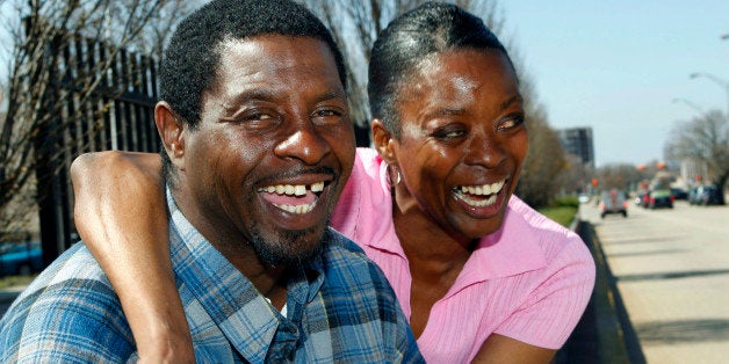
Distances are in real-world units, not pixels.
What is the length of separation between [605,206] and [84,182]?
4930 cm

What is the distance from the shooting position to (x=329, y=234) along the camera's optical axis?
7.39 ft

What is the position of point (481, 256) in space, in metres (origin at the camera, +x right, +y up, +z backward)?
(0.39, -0.25, -2.86)

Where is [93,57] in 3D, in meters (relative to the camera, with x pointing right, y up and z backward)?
(-1.88, 0.87, -5.99)

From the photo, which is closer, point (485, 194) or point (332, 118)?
point (332, 118)

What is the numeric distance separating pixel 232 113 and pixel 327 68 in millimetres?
240

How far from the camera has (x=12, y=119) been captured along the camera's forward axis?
18.1ft

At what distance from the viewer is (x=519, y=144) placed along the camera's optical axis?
2.62 meters

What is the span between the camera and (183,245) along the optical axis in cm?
184

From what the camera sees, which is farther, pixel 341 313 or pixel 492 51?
pixel 492 51

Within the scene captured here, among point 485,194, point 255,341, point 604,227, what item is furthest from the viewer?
point 604,227

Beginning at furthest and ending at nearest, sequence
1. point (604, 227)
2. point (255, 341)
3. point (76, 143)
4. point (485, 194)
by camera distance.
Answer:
point (604, 227), point (76, 143), point (485, 194), point (255, 341)

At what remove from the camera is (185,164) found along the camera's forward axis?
1897 mm

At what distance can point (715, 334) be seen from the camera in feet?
29.2

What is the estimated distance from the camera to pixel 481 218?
2619 millimetres

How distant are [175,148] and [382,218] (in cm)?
113

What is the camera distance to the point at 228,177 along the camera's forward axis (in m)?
1.79

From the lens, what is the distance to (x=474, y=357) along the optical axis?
8.93ft

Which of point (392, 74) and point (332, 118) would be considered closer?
point (332, 118)

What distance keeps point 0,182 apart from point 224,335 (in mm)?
4217

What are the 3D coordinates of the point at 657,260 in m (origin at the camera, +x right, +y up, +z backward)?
(6.03, -1.61, -17.75)

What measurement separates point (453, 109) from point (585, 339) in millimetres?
5998

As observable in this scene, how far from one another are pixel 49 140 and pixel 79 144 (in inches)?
10.6
